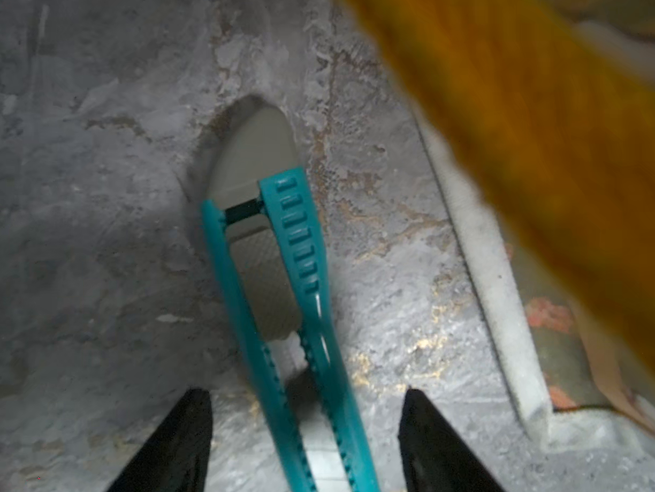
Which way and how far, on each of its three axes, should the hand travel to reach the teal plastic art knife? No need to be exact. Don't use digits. left thirteen millimetres, then up thirty-seven millimetres, then forward twenty-six millimetres
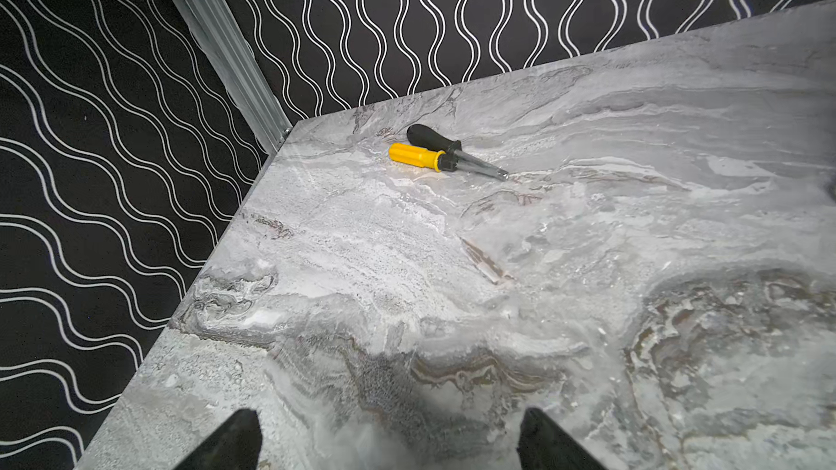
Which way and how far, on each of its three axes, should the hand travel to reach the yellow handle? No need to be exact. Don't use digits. right eighteen millimetres, then up twenty-nine millimetres, then forward two hundred seventy-three millimetres
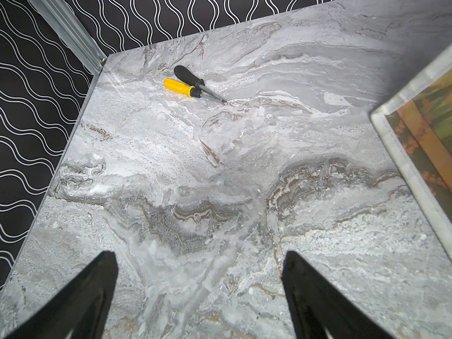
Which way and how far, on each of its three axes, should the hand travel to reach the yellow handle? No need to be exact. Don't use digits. left forty-nine millimetres, then up twenty-four millimetres, then forward three hundred fifteen millimetres
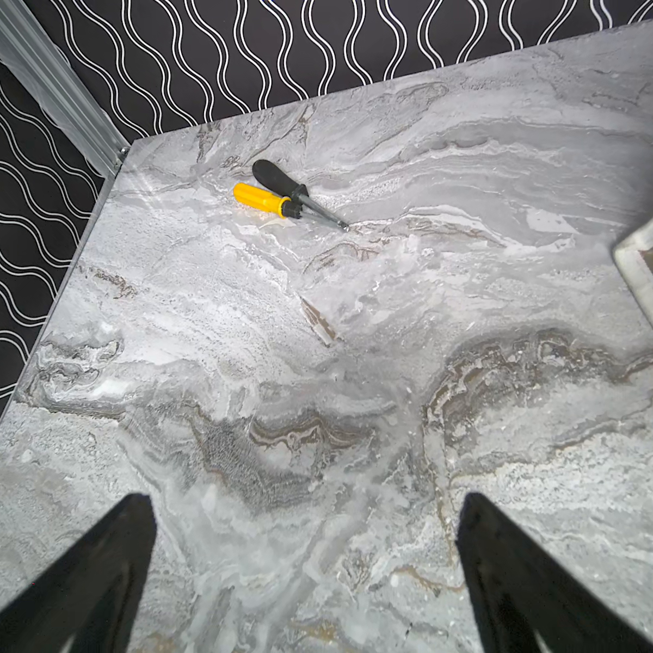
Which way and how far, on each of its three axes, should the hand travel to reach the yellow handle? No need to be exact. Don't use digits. left fifty-six millimetres, then up nineteen millimetres, then forward three hundred eight millimetres
